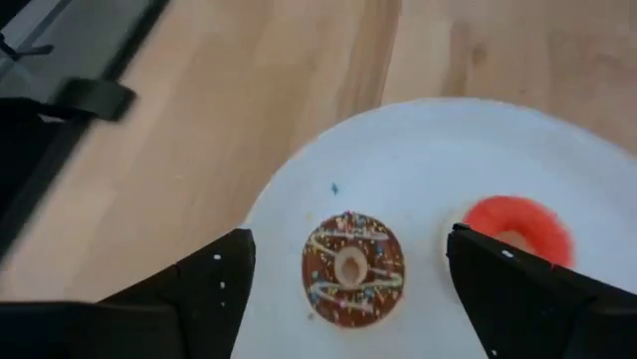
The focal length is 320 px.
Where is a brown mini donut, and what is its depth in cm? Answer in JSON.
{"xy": [352, 267], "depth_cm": 13.4}
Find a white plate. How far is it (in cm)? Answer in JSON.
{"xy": [421, 156], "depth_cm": 15.2}
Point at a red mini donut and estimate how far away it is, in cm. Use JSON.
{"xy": [503, 213], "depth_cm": 13.2}
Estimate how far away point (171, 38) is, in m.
0.24
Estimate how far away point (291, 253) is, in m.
0.14
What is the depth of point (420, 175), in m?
0.15
